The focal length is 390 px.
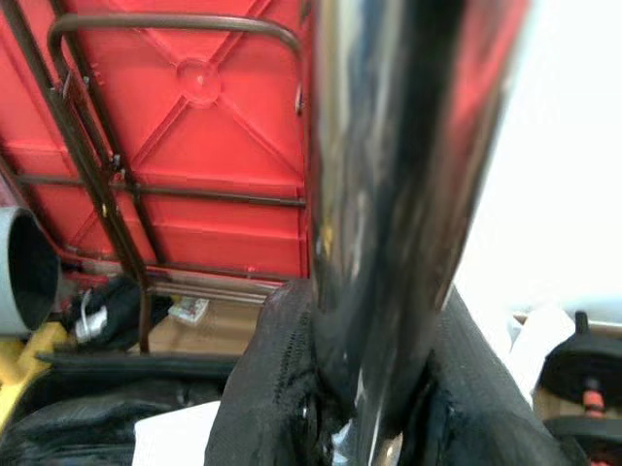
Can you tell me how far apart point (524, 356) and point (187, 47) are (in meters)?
0.75

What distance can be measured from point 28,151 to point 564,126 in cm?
94.5

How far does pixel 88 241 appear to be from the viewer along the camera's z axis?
89.8cm

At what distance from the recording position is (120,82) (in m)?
0.62

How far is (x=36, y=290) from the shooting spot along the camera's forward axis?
3.023ft

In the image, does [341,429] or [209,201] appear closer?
[341,429]

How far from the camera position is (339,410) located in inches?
2.57

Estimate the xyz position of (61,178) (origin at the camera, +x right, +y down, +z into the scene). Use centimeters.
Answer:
(-49.4, -10.1, 78.1)

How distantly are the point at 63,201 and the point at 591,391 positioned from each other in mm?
1160

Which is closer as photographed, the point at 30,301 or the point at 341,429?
the point at 341,429

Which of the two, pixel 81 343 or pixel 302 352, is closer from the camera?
pixel 302 352

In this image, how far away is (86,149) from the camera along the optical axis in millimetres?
643

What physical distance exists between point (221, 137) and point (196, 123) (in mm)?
44

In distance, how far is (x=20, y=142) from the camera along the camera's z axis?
74.1 cm

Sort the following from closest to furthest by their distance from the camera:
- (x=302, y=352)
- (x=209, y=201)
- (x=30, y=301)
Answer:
1. (x=302, y=352)
2. (x=209, y=201)
3. (x=30, y=301)

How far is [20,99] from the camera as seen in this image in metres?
0.68

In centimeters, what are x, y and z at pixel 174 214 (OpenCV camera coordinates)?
(-27.4, -3.0, 79.5)

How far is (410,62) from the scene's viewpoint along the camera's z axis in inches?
1.67

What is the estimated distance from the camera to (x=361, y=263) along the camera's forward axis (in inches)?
2.22

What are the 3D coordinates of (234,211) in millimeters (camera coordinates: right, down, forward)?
(-146, -34, 762)

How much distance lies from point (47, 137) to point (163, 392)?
19.95 inches

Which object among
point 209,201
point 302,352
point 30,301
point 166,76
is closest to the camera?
point 302,352

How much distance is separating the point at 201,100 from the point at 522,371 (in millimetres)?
710
